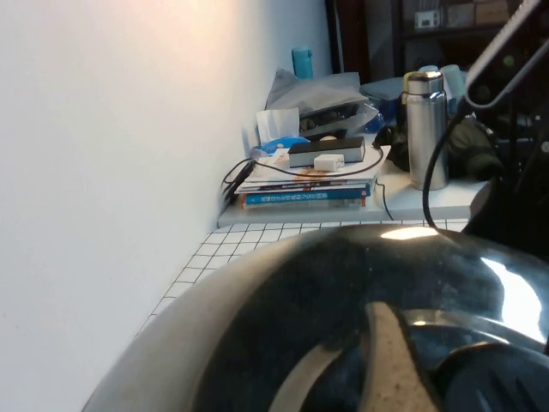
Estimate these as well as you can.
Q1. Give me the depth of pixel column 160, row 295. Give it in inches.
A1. 33.2 inches

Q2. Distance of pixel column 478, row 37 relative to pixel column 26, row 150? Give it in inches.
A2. 84.3 inches

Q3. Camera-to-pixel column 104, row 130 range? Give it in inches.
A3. 28.4 inches

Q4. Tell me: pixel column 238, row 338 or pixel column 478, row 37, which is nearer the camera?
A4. Pixel column 238, row 338

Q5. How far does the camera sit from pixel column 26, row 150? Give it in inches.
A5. 23.2 inches

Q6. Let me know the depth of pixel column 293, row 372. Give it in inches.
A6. 6.0 inches

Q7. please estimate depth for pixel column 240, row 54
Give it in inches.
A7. 47.6 inches

